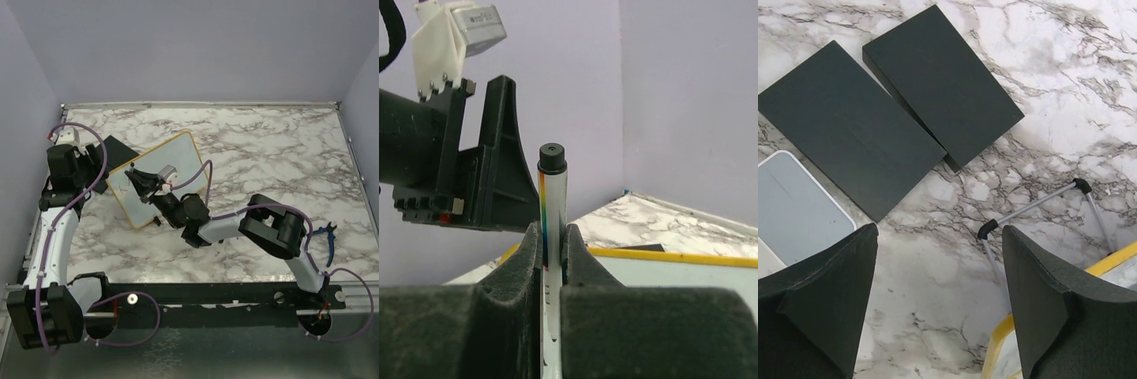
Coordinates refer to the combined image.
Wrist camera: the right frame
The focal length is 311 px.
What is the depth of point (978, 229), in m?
0.34
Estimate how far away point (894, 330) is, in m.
0.30
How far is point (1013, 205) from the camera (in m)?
0.35
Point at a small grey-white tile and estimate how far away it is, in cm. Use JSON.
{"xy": [785, 207], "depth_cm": 27.1}
